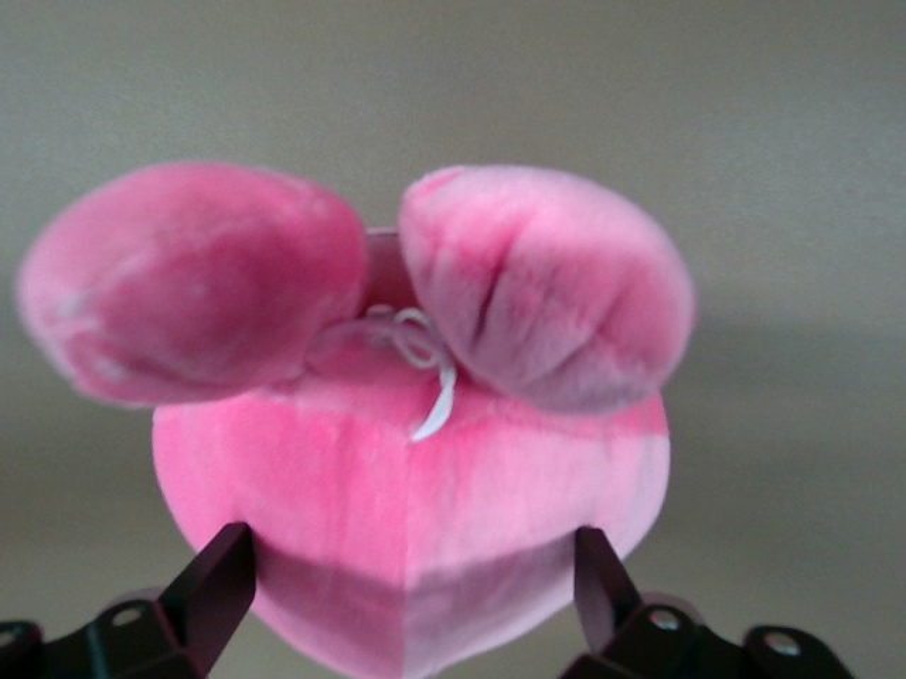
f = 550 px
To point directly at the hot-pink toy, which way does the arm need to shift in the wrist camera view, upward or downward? up
